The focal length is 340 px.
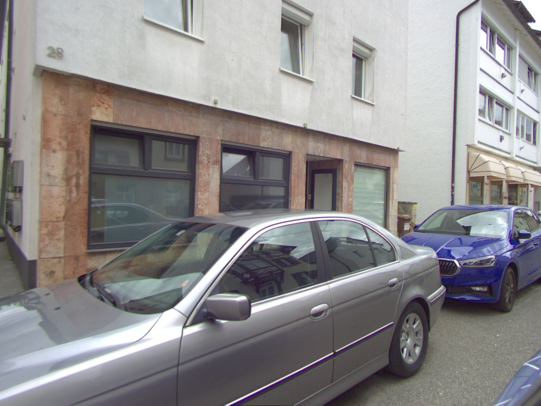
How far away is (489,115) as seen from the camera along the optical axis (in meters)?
14.5

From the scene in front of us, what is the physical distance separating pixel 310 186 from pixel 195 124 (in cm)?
415

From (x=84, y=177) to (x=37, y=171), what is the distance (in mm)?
574

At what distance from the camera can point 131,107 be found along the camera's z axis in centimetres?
491

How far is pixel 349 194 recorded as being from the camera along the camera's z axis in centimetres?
838

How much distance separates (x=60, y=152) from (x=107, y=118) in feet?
2.51

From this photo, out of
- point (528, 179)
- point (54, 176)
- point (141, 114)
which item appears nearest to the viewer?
point (54, 176)

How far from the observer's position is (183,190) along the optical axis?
18.7ft

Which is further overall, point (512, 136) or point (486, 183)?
point (512, 136)

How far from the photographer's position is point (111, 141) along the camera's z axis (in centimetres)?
495

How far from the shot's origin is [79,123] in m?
4.48

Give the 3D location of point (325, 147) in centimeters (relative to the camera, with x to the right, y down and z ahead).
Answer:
(126, -123, 774)

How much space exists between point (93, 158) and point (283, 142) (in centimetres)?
361

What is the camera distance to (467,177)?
42.6 ft

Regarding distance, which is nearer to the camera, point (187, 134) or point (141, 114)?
point (141, 114)

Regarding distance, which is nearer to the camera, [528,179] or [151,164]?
[151,164]

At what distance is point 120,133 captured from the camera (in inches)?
199

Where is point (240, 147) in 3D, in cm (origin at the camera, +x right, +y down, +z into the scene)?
(-56, -101, 627)

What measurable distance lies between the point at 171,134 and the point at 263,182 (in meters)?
2.05

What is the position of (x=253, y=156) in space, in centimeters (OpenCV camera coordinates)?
(-34, -89, 663)

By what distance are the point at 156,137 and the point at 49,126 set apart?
1471 mm

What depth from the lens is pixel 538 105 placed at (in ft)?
61.9

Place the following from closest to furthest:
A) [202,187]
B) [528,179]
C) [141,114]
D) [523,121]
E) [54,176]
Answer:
1. [54,176]
2. [141,114]
3. [202,187]
4. [528,179]
5. [523,121]
